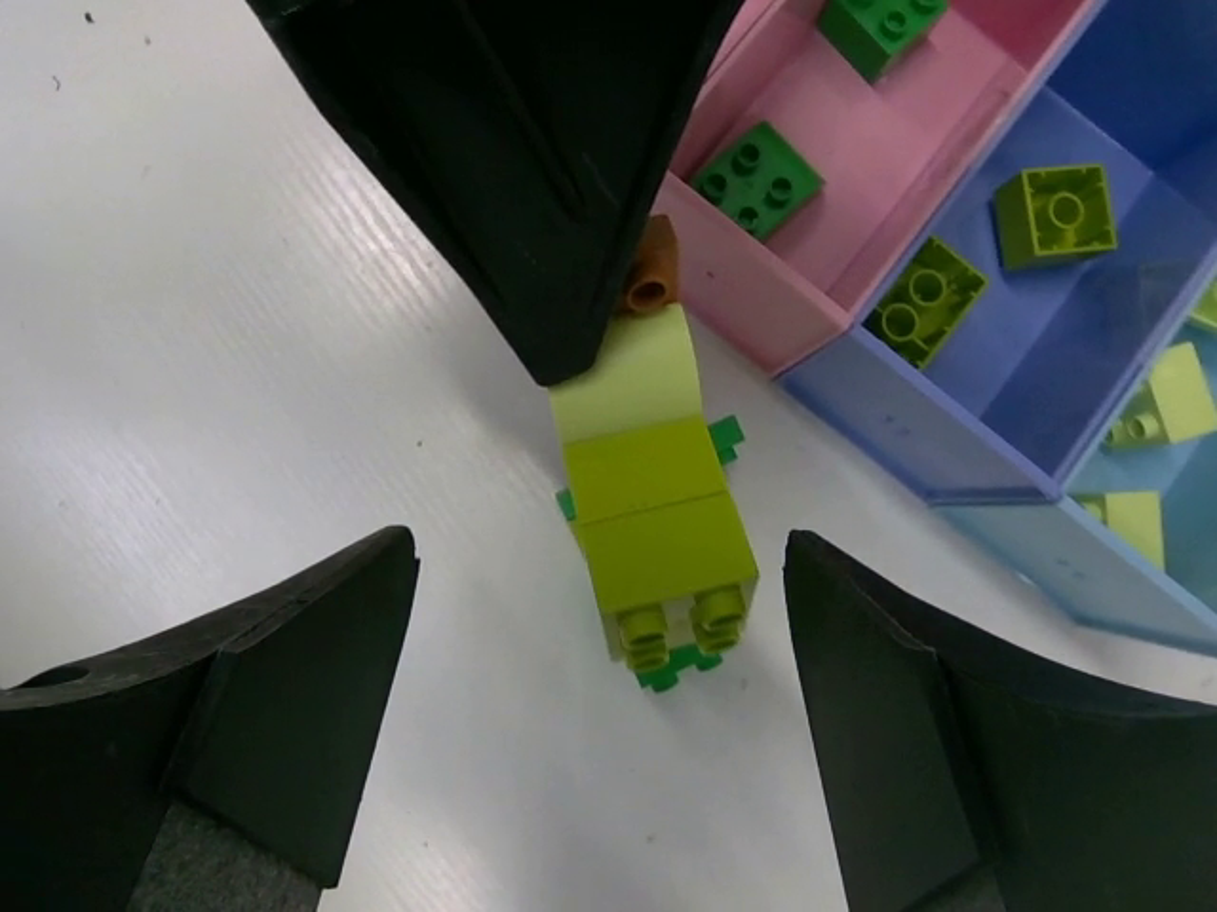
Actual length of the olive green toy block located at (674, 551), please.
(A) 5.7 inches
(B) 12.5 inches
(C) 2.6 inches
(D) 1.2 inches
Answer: (D) 1.2 inches
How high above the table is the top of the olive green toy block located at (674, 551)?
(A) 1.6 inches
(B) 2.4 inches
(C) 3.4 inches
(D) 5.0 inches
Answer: (D) 5.0 inches
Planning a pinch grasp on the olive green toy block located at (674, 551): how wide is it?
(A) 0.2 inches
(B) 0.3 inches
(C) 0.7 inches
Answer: (C) 0.7 inches
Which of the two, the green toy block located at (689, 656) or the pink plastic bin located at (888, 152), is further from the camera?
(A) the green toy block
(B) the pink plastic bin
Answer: (B) the pink plastic bin
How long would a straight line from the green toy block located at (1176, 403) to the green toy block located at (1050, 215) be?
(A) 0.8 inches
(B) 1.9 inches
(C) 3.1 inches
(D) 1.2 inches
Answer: (C) 3.1 inches
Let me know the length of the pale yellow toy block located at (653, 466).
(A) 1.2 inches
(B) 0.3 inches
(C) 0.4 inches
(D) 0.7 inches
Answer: (A) 1.2 inches
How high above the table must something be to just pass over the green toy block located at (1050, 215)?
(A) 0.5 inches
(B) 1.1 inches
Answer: (B) 1.1 inches
